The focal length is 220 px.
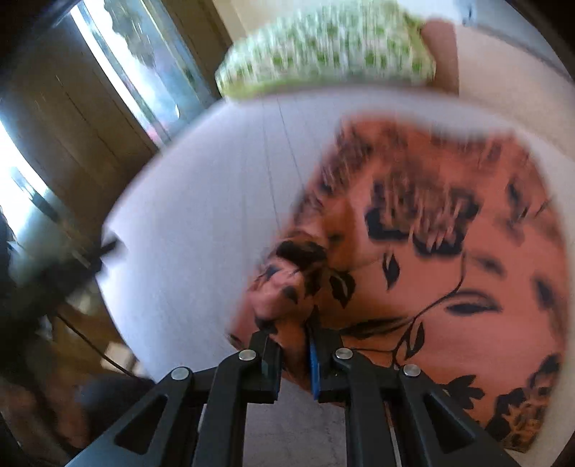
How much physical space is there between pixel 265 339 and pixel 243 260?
0.168 metres

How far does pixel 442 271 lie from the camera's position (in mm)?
129

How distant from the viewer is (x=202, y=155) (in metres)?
0.432

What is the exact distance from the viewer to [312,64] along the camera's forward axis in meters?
0.341

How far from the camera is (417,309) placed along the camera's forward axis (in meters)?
0.124

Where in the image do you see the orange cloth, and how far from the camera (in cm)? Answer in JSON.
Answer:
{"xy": [431, 259], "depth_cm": 13.5}

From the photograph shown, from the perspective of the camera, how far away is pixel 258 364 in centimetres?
7.2

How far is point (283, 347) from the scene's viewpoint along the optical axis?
8.1 centimetres

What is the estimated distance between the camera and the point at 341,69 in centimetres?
33.6

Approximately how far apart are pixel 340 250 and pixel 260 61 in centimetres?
47.6

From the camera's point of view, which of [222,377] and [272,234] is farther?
[272,234]

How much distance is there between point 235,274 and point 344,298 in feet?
0.439

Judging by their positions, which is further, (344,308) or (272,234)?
(272,234)

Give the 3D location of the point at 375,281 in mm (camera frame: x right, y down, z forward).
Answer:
(61, 22, 144)

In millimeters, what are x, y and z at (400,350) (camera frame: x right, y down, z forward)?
(70, 63, 114)

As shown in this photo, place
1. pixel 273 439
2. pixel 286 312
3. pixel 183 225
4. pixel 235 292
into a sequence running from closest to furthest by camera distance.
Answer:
pixel 286 312
pixel 273 439
pixel 235 292
pixel 183 225

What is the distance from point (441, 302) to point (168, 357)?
26.6cm

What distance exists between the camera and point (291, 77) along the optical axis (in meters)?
0.381
